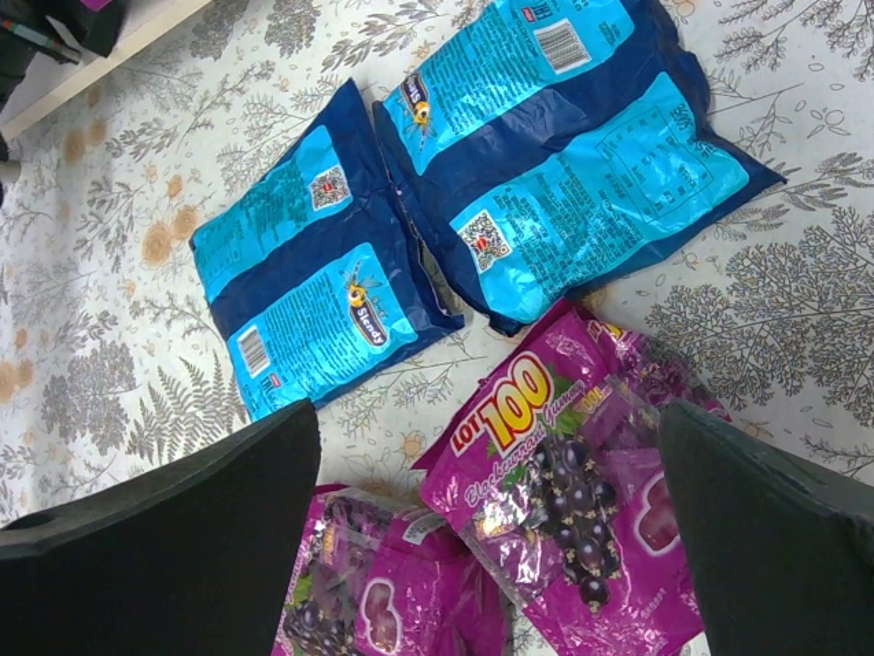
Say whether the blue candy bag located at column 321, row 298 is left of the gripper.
Yes.
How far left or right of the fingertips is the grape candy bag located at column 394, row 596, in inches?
2.0 in left.
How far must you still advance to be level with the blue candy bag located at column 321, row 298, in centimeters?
Roughly 18.8 cm.
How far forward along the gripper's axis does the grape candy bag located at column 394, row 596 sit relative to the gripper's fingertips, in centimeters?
Roughly 1.3 cm.
